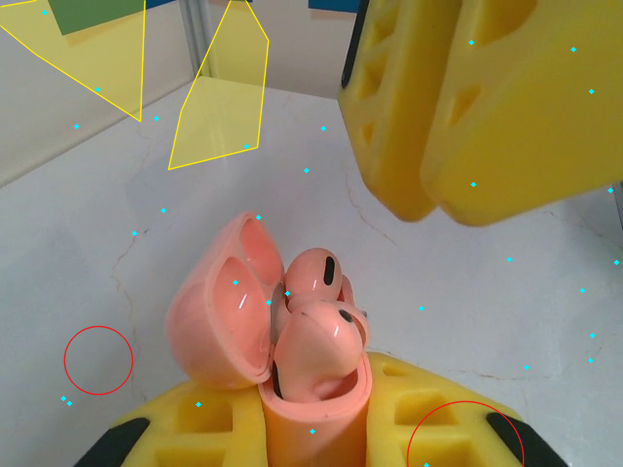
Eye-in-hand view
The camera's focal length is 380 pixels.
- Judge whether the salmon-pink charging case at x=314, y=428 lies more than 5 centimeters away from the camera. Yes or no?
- Yes
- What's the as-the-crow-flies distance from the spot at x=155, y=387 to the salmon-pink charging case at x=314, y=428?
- 26.1 centimeters
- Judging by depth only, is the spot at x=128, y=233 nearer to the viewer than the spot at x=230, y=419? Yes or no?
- No
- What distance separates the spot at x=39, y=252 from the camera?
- 39.2 centimeters
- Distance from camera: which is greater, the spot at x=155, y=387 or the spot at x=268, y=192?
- The spot at x=268, y=192
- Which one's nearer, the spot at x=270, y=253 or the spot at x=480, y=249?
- The spot at x=270, y=253
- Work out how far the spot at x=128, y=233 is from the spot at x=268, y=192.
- 16.4 centimeters
